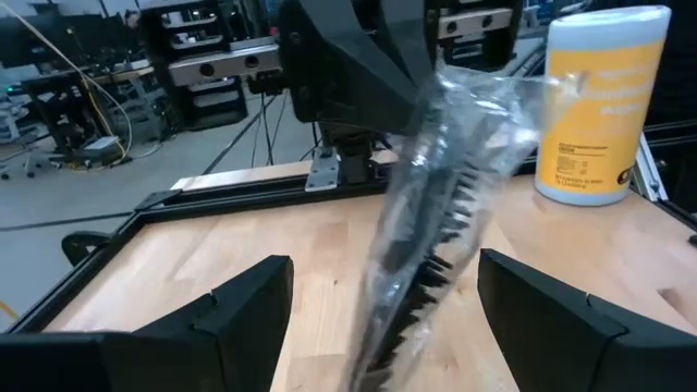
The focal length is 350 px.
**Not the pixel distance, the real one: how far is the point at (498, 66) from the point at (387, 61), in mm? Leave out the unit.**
104

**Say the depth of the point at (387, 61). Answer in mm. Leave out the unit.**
127

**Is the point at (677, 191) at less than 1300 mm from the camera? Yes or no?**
yes

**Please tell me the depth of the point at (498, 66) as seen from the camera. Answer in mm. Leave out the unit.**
199

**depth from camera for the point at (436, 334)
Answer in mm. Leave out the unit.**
306

